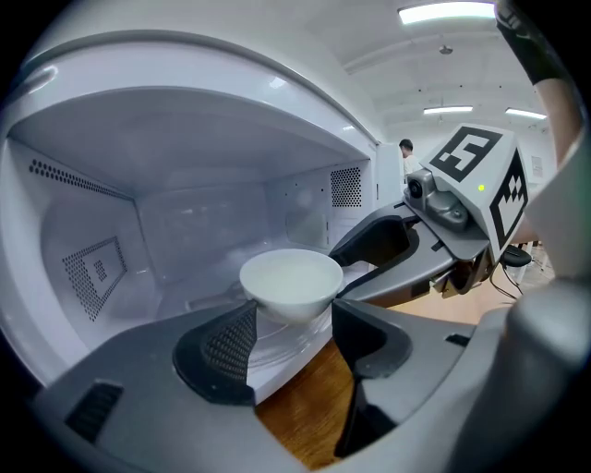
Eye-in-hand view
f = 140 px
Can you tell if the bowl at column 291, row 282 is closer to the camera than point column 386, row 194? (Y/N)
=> Y
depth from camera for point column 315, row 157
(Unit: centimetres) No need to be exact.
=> 16 cm
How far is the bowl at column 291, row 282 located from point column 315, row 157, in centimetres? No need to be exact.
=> 15 cm
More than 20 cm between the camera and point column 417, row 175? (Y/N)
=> N
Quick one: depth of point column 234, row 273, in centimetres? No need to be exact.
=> 24 cm
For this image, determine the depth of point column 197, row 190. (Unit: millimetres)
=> 242 mm
